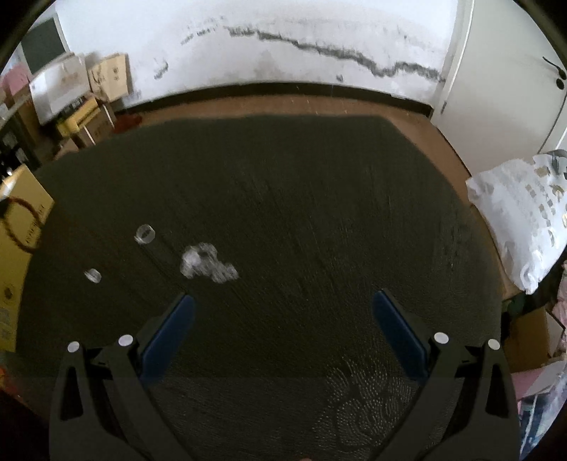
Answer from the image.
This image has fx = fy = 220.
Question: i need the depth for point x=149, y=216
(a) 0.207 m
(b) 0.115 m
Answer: a

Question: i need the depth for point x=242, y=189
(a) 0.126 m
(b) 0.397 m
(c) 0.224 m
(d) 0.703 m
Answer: c

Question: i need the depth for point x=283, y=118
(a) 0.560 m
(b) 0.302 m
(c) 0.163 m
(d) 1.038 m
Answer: b

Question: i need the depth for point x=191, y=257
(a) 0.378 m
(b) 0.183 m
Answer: b

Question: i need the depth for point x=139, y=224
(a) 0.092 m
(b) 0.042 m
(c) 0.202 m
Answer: c

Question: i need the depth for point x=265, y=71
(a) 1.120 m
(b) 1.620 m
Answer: a

